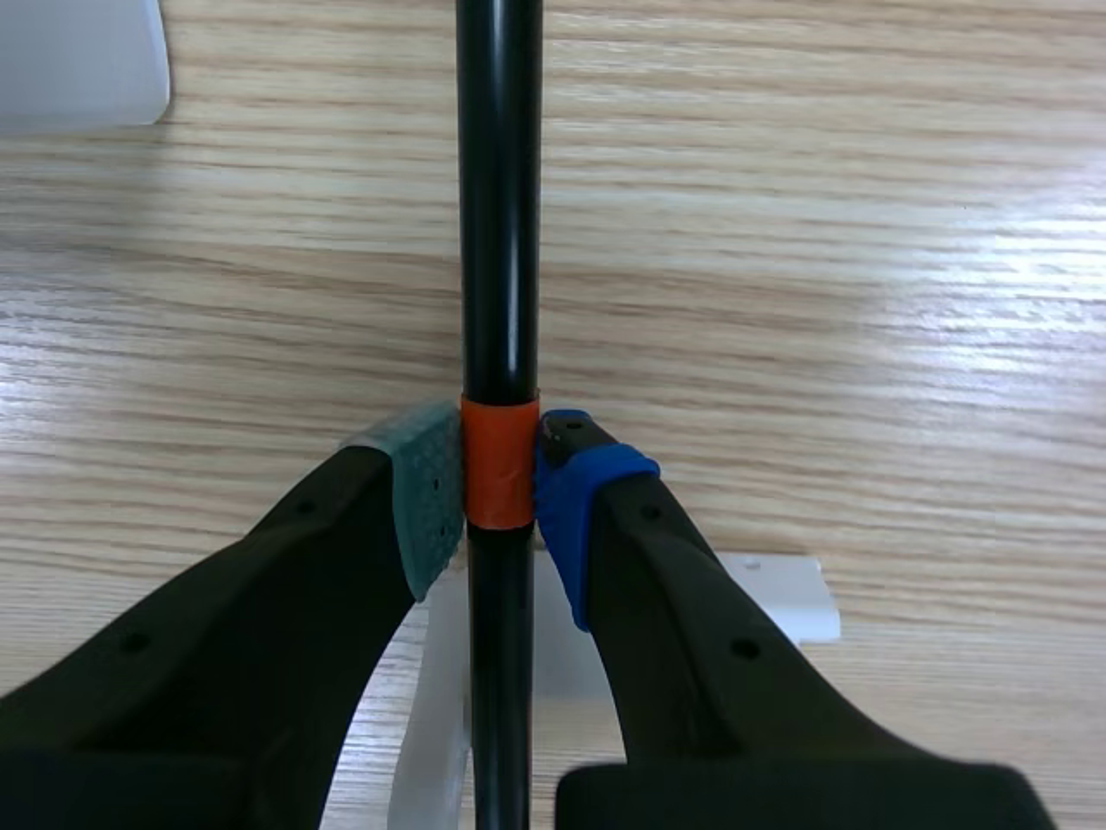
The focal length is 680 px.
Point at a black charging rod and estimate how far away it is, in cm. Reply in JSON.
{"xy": [496, 225], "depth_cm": 9.4}
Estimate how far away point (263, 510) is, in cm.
15.5
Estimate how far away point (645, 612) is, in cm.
7.5
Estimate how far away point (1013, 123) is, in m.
0.12
